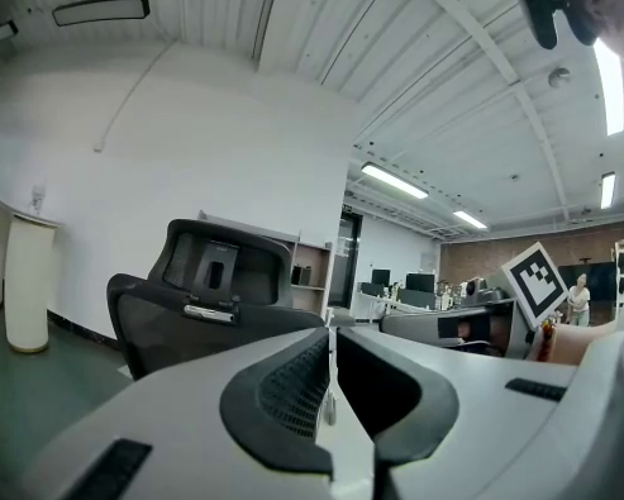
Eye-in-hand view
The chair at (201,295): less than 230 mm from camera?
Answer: No.
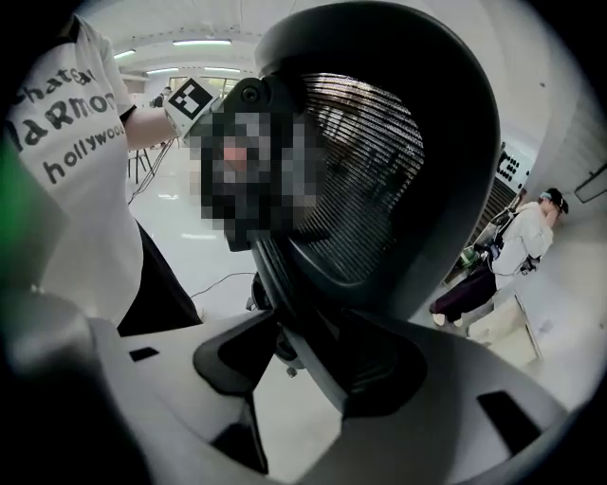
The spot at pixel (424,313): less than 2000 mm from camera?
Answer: Yes.
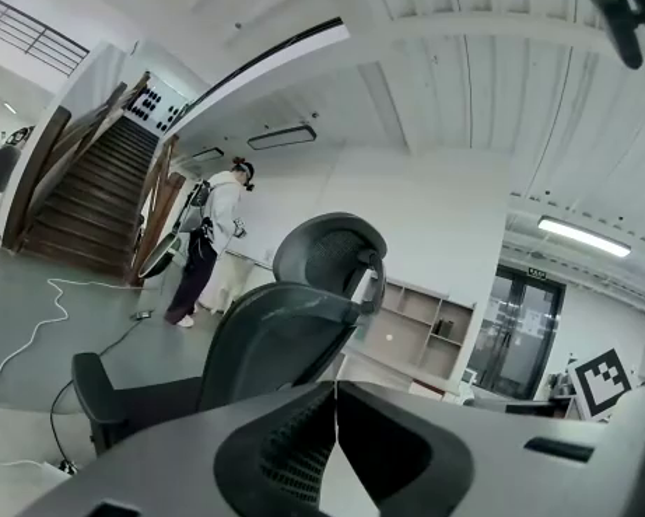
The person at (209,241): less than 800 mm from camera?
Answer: No.
